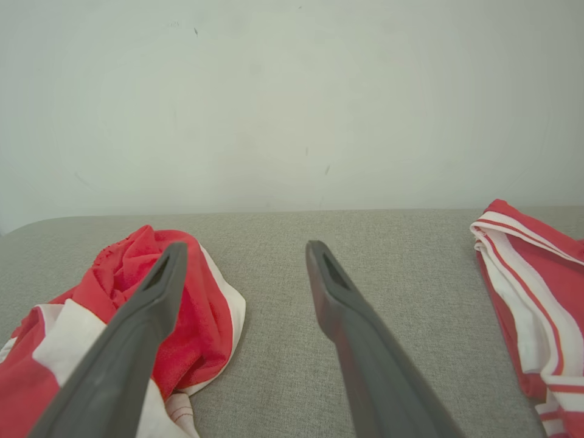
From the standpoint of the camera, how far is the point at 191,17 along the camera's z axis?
42.4 centimetres

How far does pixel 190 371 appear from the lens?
0.629 ft

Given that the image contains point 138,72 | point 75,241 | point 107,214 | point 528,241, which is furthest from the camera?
point 107,214

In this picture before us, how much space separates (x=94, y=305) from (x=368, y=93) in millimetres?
429

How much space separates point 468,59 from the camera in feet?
1.32

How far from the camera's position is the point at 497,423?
16.9cm

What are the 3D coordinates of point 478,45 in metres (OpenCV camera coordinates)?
(0.233, -0.217, 0.392)

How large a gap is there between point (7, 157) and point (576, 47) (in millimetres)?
1078

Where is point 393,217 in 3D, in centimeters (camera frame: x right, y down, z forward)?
(11.7, -0.1, 36.6)

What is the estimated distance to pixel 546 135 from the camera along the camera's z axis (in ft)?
1.42

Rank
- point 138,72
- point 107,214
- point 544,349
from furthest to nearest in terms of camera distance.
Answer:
1. point 107,214
2. point 138,72
3. point 544,349

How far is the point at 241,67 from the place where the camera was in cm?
45.0

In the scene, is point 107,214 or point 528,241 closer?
point 528,241

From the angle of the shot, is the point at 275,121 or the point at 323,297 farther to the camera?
the point at 275,121

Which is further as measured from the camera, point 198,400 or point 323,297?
point 198,400

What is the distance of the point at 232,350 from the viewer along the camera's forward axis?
207 millimetres

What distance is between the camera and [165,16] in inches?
16.88

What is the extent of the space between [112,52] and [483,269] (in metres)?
0.60

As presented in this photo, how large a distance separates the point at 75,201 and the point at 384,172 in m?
0.70

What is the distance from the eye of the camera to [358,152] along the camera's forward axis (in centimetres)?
49.1

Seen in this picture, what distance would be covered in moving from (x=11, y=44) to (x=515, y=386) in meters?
0.85

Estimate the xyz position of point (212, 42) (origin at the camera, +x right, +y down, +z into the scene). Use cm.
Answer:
(-12.0, -26.8, 43.8)

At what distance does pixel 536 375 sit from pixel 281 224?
263 millimetres
